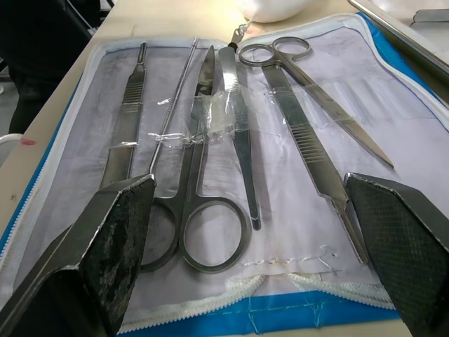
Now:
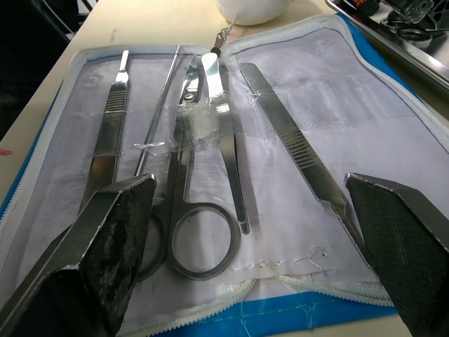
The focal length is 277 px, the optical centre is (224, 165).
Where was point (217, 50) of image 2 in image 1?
[234, 45]
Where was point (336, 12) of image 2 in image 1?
[358, 11]
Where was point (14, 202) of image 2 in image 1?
[35, 190]
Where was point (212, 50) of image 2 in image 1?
[229, 45]
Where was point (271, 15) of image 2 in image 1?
[291, 12]
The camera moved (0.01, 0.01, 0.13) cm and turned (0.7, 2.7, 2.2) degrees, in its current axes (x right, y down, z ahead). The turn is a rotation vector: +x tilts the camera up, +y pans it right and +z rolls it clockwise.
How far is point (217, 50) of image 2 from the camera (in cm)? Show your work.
Same point in image 1: (234, 45)
Lens distortion: small
Corrected for the turn = (234, 45) rotated by (-0.7, -2.7, -2.2) degrees = (216, 49)
Shift in x = 216 - 217 = -1 px, too small to triangulate
Estimated depth ~ 17.0 cm
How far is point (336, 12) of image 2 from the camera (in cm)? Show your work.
Same point in image 1: (358, 11)
Lens distortion: small
Corrected for the turn = (358, 11) rotated by (-0.7, -2.7, -2.2) degrees = (336, 14)
Shift in y = 14 - 12 = 2 px, too small to triangulate
Estimated depth ~ 20.7 cm
